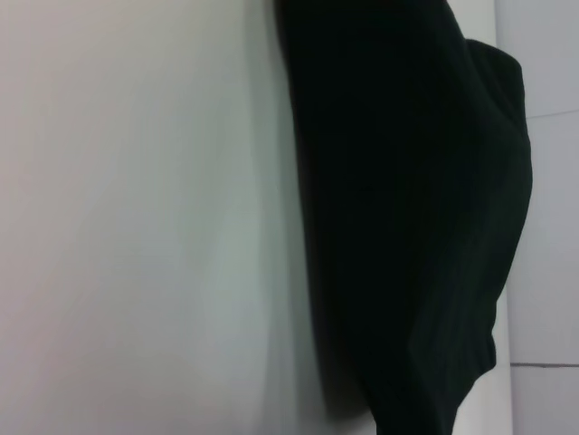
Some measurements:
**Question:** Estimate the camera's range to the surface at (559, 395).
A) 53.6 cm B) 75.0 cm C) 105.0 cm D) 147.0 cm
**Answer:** B

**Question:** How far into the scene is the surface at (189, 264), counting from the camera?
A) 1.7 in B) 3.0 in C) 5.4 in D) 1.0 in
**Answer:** C

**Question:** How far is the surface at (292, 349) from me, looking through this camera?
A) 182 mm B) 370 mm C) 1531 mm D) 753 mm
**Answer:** A

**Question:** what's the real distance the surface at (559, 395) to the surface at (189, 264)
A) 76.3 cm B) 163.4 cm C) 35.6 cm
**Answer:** A

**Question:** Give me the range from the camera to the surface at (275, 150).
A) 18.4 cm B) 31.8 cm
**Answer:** A

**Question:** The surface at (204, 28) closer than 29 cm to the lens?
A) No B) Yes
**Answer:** B

